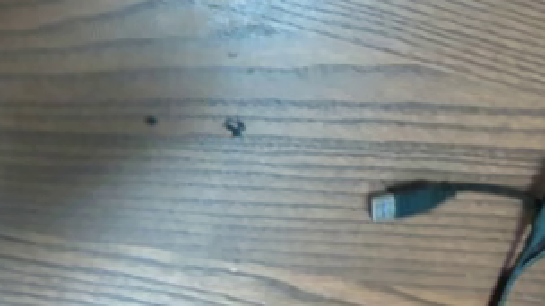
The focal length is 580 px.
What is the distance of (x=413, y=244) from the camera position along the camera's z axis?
32.1cm

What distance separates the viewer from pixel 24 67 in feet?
0.824

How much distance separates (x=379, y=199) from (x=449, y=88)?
0.223ft

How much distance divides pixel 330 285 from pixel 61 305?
13.7 cm

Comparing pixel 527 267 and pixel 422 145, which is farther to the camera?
pixel 527 267

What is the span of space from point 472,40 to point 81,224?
214 millimetres

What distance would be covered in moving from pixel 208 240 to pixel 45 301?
0.273 ft

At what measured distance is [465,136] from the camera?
0.310m

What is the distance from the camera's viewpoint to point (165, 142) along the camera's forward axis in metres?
0.274

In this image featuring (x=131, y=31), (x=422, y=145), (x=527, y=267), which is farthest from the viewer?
(x=527, y=267)

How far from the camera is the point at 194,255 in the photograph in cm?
29.3

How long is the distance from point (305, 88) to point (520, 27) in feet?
0.391

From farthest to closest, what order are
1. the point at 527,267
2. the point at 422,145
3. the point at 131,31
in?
the point at 527,267 > the point at 422,145 > the point at 131,31

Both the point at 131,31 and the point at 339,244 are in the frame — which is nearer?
the point at 131,31

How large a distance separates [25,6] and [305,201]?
0.159m

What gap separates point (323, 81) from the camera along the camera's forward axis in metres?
0.284

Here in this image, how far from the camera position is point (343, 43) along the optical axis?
0.921 feet

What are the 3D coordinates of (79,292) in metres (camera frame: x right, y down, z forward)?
(-0.094, 0.068, 0.284)

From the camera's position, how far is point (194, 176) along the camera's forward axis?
0.925 feet

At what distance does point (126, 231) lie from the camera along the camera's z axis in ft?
0.924

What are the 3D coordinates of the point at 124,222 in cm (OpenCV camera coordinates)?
(-7.1, 3.3, 28.0)

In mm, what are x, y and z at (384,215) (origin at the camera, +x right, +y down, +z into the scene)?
(59, 33, 311)
